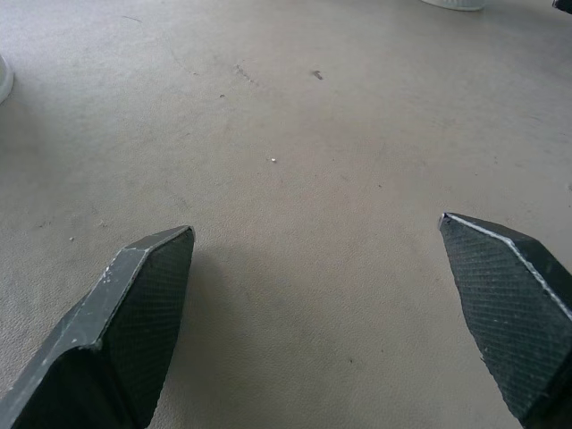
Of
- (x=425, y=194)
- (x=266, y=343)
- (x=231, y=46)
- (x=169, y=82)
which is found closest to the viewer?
(x=266, y=343)

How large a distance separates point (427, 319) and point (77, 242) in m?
0.102

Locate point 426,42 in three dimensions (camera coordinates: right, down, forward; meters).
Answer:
(0.091, -0.113, 0.227)

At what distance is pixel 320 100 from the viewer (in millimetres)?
165

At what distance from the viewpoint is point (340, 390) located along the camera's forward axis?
0.086 meters

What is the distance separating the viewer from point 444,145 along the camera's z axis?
0.508 ft

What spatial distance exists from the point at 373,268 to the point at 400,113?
9.2 centimetres

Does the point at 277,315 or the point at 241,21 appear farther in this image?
the point at 241,21

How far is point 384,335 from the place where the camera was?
0.095 meters

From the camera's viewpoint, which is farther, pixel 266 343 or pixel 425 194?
pixel 425 194

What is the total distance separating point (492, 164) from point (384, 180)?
0.054m

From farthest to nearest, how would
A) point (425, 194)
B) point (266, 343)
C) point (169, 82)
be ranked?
point (169, 82) > point (425, 194) > point (266, 343)

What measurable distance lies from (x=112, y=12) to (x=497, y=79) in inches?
8.78

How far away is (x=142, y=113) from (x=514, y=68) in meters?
0.220

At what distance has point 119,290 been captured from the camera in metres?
0.065

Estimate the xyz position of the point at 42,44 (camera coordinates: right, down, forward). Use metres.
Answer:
(-0.116, -0.082, 0.166)

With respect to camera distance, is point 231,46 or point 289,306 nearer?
point 289,306

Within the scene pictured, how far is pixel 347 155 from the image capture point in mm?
141

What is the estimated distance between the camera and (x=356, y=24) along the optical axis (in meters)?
0.229

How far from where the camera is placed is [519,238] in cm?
7.3

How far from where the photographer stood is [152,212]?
4.36 inches

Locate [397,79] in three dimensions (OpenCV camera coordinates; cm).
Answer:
(6.0, -7.4, 18.9)

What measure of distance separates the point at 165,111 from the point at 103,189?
4.7cm
